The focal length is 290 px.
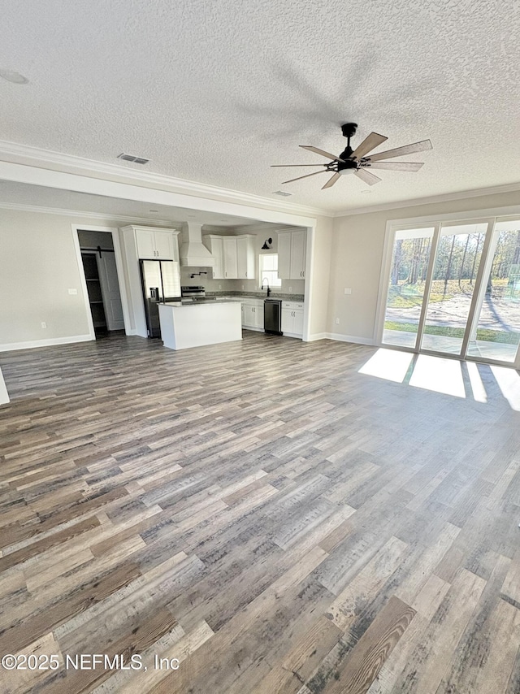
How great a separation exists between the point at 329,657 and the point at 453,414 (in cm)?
285

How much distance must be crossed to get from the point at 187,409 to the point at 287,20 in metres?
3.27

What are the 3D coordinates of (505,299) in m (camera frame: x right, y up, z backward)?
(4.09, 0.79, -4.80)

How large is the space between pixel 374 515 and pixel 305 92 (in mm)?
3063

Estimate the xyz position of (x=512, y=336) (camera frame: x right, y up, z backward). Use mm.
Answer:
(4199, 183, -4805)

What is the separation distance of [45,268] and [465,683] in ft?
25.9

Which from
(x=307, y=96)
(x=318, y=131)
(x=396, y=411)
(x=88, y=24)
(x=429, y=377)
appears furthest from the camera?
(x=429, y=377)

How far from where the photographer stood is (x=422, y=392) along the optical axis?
12.7ft

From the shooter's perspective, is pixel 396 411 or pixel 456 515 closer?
pixel 456 515

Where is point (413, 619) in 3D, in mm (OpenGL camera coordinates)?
(699, -1237, -1311)

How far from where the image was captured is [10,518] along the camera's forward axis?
1.88m

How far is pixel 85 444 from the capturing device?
8.84ft

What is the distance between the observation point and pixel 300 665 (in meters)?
1.15

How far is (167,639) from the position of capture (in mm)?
1233

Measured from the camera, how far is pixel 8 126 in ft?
8.84

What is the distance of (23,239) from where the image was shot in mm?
5789

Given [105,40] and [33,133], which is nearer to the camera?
[105,40]

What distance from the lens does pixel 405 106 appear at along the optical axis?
2.38 m

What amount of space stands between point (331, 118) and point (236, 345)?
454 centimetres

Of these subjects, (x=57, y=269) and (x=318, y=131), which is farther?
(x=57, y=269)

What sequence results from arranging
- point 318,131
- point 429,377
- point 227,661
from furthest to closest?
point 429,377 > point 318,131 > point 227,661

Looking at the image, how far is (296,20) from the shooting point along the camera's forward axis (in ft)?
5.19

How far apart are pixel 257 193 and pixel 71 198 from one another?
323 cm
